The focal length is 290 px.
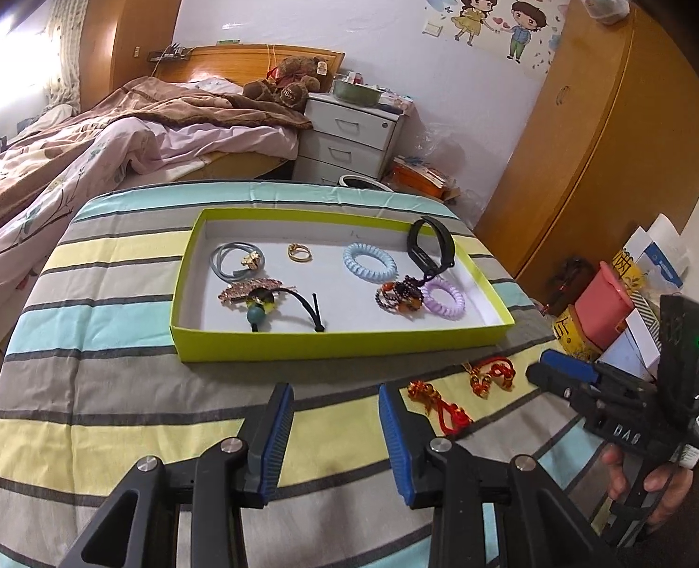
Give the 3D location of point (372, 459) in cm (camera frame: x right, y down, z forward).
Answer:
(1.5, 10.5, 15.2)

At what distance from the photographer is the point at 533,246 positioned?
0.848 m

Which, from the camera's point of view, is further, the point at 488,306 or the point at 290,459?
the point at 488,306

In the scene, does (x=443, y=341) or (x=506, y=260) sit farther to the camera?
(x=506, y=260)

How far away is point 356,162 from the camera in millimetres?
1196

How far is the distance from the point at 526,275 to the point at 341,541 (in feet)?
3.353

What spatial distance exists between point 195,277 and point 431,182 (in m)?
1.381

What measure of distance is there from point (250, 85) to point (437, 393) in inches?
56.13

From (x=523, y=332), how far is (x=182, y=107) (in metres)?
1.130

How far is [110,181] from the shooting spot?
1.460 feet

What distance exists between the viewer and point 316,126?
44.23 inches

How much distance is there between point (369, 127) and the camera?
3.539 feet

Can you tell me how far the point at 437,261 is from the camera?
1.126ft

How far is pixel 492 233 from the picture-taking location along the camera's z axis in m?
1.298

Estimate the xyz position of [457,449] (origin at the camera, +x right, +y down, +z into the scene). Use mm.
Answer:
(33, 48, 71)

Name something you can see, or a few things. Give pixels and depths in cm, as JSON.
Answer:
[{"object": "green tray", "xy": [342, 346], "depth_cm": 18.8}]

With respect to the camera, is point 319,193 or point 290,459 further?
point 319,193

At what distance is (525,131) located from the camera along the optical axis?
1183 millimetres
